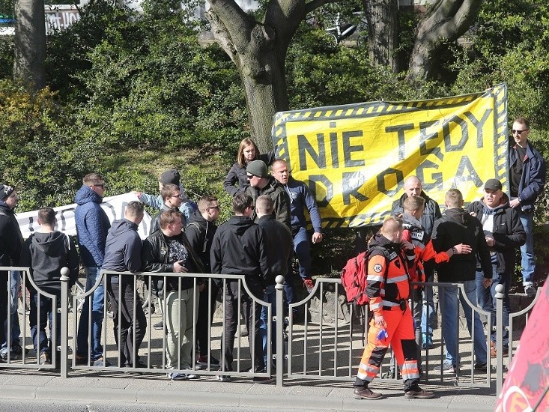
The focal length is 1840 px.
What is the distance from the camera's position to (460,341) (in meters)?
19.2

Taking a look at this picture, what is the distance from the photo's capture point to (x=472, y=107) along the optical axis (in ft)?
67.1

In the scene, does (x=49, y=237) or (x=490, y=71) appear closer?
(x=49, y=237)

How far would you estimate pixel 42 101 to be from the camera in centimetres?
3023

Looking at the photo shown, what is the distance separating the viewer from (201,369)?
16583 mm

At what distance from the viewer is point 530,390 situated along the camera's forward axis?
8254mm

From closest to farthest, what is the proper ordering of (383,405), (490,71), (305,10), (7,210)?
(383,405), (7,210), (305,10), (490,71)

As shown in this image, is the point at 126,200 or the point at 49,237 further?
the point at 126,200

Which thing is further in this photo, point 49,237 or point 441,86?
point 441,86

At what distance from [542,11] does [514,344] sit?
12.5 metres

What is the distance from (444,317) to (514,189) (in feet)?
13.8

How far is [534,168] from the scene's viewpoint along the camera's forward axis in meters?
19.9

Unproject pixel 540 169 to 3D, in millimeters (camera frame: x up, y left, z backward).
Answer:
(393, -2878, -19846)

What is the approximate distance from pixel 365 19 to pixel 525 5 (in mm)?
3937

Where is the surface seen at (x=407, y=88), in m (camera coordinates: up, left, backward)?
(1.79, -2.04, -28.03)

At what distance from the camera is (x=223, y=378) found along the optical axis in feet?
54.2

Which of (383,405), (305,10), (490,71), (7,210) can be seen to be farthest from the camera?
(490,71)

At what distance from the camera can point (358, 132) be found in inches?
830

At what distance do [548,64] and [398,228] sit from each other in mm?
13356

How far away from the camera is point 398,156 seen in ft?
68.5

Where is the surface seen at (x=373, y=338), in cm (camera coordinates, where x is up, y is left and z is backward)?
(-107, -80, -1483)

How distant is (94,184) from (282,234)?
2164 mm

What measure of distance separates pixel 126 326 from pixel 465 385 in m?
3.17
